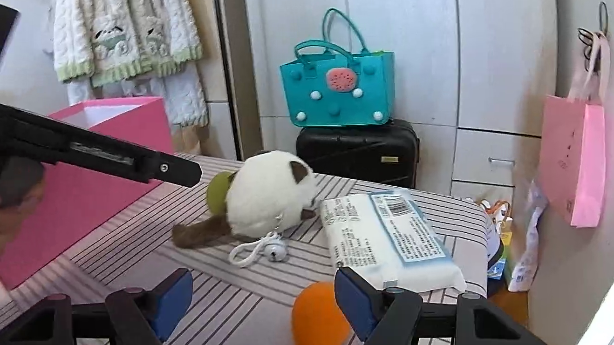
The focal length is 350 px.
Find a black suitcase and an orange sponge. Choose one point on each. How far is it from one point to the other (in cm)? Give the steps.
Black suitcase: at (358, 153), depth ~ 94.1 cm
Orange sponge: at (318, 321), depth ~ 19.3 cm
Gap across the image ~ 30.5 cm
Depth gap = 94.1 - 19.3 = 74.8 cm
Straight-line distance = sqrt(gap across the image**2 + depth gap**2) = sqrt(30.5**2 + 74.8**2) = 80.8 cm
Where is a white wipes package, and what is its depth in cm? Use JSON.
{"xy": [388, 241], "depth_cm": 26.5}
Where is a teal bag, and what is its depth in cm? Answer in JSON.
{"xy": [337, 92], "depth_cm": 93.0}
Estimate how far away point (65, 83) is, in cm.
97.1
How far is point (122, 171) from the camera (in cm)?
18.4
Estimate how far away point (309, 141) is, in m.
0.990
